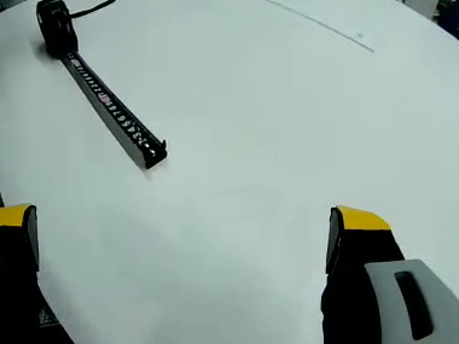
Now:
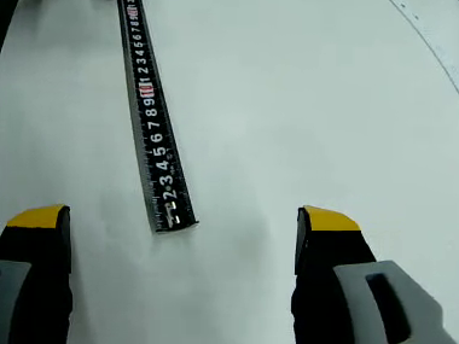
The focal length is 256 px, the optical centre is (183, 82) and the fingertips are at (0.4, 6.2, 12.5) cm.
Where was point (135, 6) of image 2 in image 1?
[76, 59]
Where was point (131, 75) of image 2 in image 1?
[98, 103]
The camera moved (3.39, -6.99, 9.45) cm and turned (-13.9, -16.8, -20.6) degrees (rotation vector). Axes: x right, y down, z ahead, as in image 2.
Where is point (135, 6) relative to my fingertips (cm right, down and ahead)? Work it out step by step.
Same point in image 1: (76, 59)
Lens distortion: too large to triangulate
Estimated depth: about 24.2 cm
Right of the camera: about -4.7 cm
Down from the camera: about -7.5 cm
From the fingertips = (right, down, depth) - fingertips = (-4.7, -7.5, 24.2) - (0.4, 6.2, 12.5) = (-5.1, -13.7, 11.7) cm
Is that point where the fingertips would close? no
